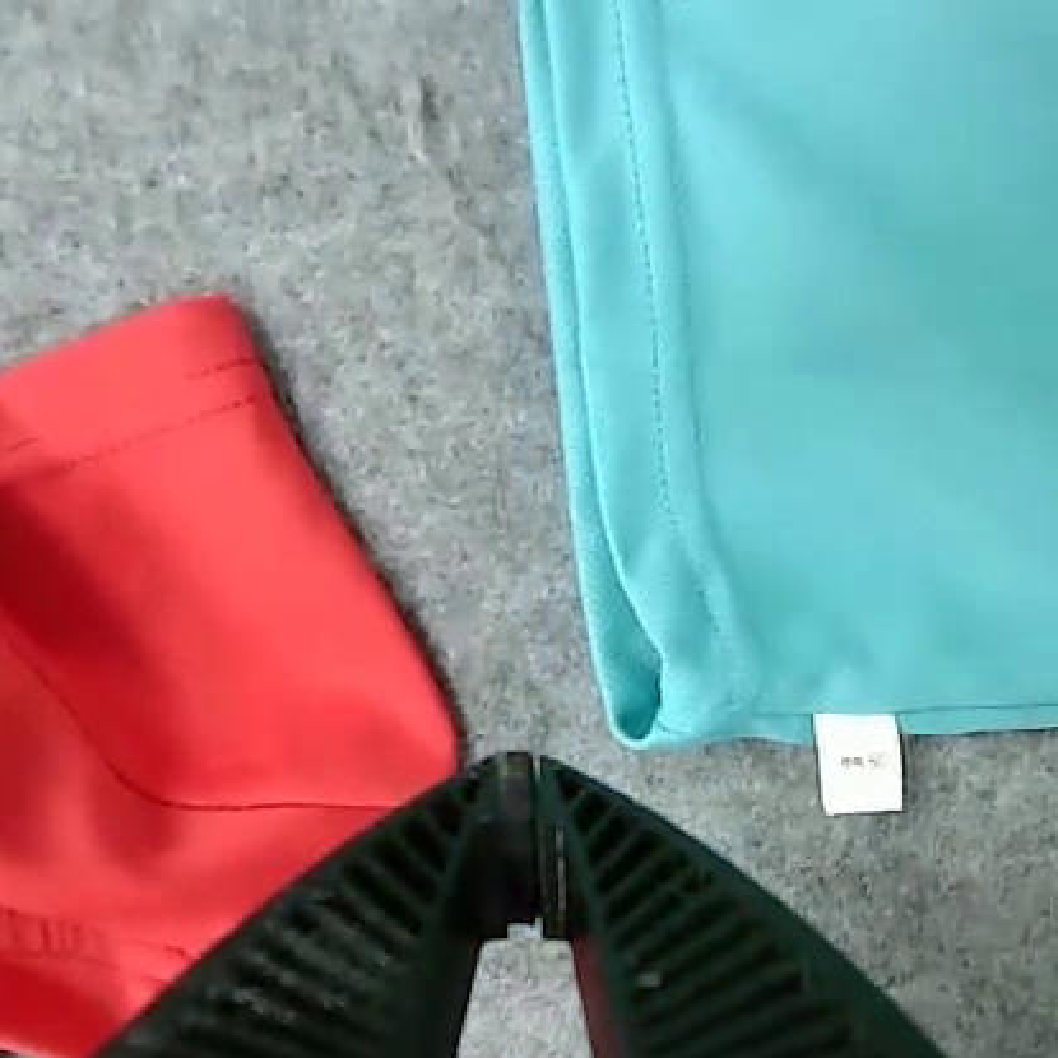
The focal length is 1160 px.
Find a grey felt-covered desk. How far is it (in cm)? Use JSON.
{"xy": [100, 154], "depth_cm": 19.6}
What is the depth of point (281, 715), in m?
0.203
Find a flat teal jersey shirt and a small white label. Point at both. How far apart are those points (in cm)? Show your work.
Flat teal jersey shirt: at (1018, 355), depth ≈ 20.0 cm
Small white label: at (855, 766), depth ≈ 21.1 cm
Difference in the image plane ≈ 7.7 cm
Depth difference = 21.1 − 20.0 = 1.1 cm
Distance = √(difference in the image plane² + depth difference²) = √(7.7² + 1.1²) = 7.8 cm
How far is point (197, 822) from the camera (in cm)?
18.9
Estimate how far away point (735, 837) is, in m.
0.217
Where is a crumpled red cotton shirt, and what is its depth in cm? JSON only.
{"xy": [72, 664], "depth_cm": 20.3}
